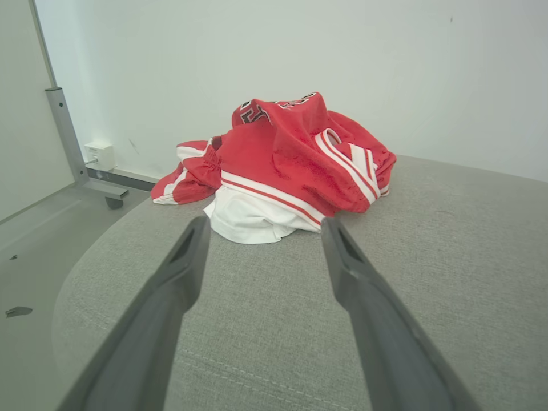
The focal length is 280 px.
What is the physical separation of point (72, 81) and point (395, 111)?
0.965 m

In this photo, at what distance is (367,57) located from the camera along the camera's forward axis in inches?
25.92

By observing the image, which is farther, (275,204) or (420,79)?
(420,79)

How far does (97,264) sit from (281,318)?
0.208 meters

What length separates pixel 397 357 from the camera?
0.202 ft

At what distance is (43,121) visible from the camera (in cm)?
76.1

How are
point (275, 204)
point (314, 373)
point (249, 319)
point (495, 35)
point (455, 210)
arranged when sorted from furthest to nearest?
point (495, 35) → point (455, 210) → point (275, 204) → point (249, 319) → point (314, 373)

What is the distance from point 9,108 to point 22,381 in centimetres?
66.3

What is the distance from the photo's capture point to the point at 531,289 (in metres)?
0.256

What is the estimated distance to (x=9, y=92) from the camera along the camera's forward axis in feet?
2.168

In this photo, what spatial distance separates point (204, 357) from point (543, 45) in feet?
2.695

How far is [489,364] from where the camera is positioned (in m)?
0.207

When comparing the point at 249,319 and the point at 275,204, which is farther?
the point at 275,204

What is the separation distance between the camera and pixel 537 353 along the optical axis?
0.213m

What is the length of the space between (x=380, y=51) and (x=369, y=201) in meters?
0.508

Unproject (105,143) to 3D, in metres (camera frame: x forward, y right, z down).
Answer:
(0.981, -0.616, -0.228)

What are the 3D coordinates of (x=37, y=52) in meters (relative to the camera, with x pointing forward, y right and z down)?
(0.708, -0.647, -0.423)

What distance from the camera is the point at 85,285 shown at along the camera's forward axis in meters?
0.270

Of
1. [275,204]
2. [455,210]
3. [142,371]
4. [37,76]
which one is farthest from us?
[37,76]

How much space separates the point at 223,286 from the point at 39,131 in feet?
2.821

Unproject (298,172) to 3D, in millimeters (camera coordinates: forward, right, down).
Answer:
(292, 25, -34)

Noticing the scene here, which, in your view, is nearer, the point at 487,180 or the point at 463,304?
the point at 463,304

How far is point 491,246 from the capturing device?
0.298m
